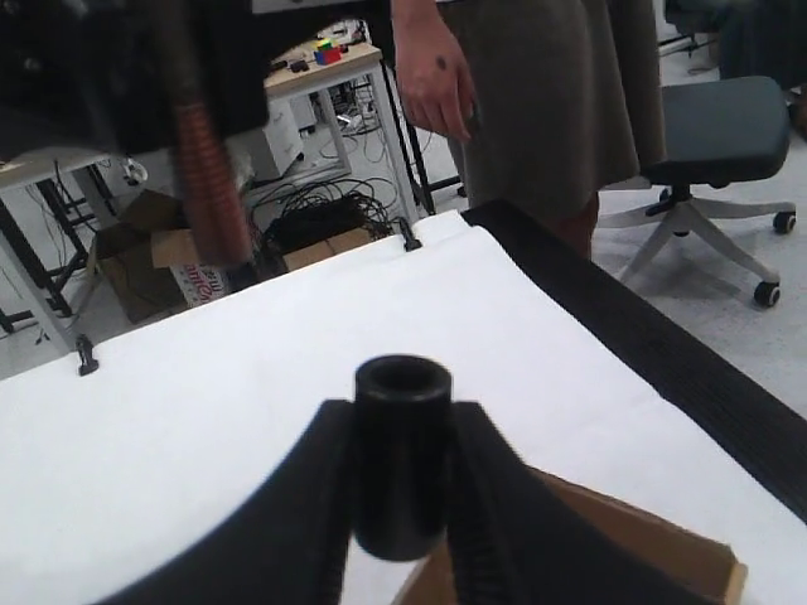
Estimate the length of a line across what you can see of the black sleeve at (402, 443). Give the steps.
True span ≈ 3.7 cm
Opposite edges: (402, 354), (402, 561)
Span in pixels = 561 − 354 = 207 px
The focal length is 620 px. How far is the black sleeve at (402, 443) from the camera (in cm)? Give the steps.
Depth = focal length × true span ÷ span in pixels = 620 × 3.7 ÷ 207 = 11.1 cm
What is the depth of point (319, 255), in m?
2.111
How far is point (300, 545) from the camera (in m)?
0.071
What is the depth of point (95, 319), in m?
2.444
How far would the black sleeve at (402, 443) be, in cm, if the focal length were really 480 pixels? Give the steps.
Depth = focal length × true span ÷ span in pixels = 480 × 3.7 ÷ 207 = 8.6 cm
